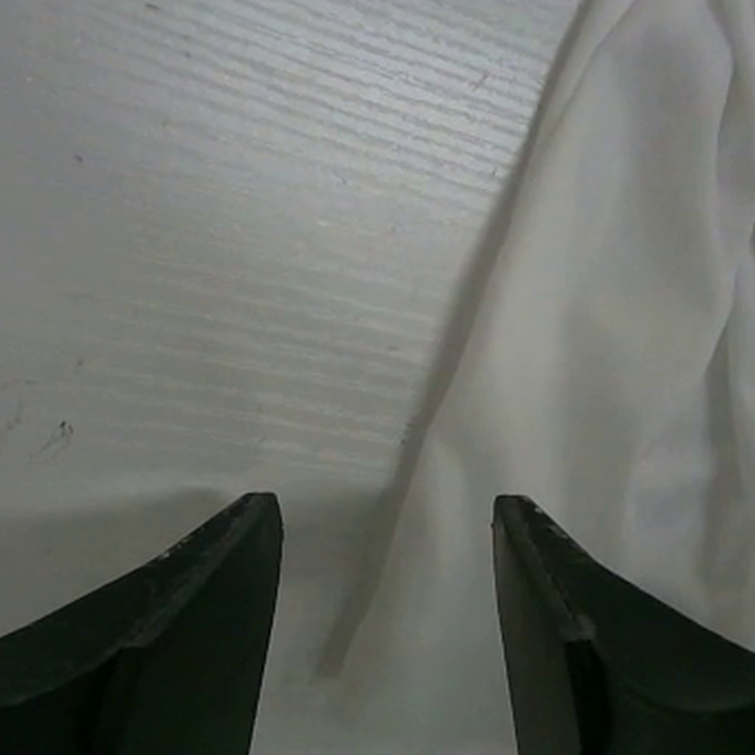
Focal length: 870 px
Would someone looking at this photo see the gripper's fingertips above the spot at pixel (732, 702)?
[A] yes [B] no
A
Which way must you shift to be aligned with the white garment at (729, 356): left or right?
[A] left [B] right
B
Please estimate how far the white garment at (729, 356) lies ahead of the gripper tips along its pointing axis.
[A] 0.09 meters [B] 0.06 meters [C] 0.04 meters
B
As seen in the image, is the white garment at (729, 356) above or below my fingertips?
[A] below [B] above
B
